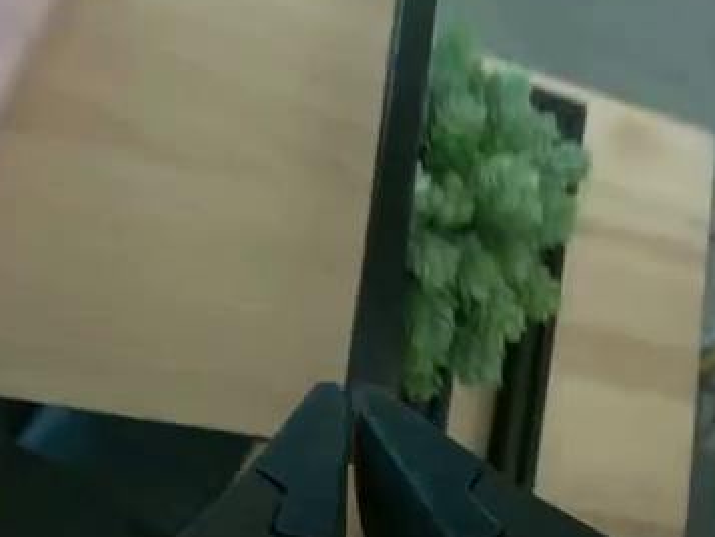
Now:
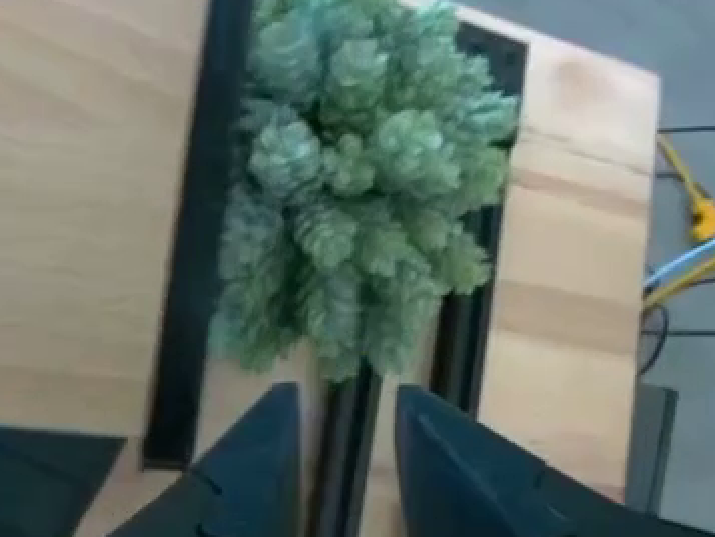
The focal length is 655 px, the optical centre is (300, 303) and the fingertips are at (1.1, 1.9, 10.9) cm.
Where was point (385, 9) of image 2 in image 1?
[476, 73]
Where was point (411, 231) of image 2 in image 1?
[500, 261]
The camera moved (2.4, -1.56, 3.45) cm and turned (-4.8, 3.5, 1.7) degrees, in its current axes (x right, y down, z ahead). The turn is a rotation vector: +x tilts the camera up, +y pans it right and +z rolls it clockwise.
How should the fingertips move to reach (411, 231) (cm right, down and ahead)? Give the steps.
Same point in image 1: (500, 261)
Lens distortion: small
Without the rotation = (500, 261) rotated by (4.8, -3.5, -1.7) degrees = (456, 201)
Disparity in x = 456 - 411 = 45 px
Pixels from centre = 456 - 300 = 156 px
Depth = (focal length * move right - pixels from centre * move ahead) / disparity = (655 * 2.4 - 156 * 3.45) / 45 = (1572 - 538.2) / 45 = 1033.8 / 45 = 23.0 cm
Right of the camera = (x - centre x) * depth / focal length = (411 - 300) * 23.0 / 655 = 3.9 cm
Down from the camera = (y - centre y) * depth / focal length = (231 - 303) * 23.0 / 655 = -2.5 cm
Offset = (right, down, depth) - fingertips = (3.9, -2.5, 23.0) - (1.1, 1.9, 10.9) = (2.8, -4.4, 12.1) cm
If I closed now, would that point be between the fingertips? no
